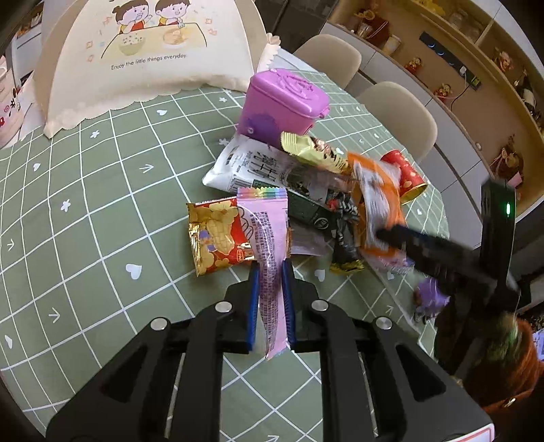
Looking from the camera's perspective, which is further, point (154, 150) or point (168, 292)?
point (154, 150)

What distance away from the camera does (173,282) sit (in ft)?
0.493

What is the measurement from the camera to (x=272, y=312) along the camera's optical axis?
113 mm

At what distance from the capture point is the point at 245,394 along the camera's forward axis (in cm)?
12.4

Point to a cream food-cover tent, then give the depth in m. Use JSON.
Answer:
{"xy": [146, 58], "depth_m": 0.197}

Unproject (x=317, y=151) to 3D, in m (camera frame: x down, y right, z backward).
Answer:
(-0.060, 0.044, -0.182)

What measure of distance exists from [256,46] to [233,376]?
2.134ft

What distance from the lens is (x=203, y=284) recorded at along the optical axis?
159 millimetres

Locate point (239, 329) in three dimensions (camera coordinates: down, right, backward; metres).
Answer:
(0.041, -0.011, -0.068)

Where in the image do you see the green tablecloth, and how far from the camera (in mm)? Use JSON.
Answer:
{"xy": [102, 210], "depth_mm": 149}

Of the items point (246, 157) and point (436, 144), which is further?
point (436, 144)

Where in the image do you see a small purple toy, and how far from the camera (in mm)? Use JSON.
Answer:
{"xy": [428, 296], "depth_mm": 208}

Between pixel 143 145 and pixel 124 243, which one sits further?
pixel 143 145

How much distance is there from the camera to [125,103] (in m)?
0.215

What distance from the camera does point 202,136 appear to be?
0.765 ft

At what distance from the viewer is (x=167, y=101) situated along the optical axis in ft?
0.801

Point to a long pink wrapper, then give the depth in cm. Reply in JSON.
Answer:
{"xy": [267, 238], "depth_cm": 11.2}

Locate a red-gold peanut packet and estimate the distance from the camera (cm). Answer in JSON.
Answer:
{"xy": [215, 234], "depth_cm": 16.7}

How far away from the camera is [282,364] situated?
0.146m

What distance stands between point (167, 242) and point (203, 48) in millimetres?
293

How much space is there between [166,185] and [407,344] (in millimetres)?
216

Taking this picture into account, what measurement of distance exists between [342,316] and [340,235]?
5.08 inches

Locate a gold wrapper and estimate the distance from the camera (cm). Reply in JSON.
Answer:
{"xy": [313, 150], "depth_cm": 18.0}
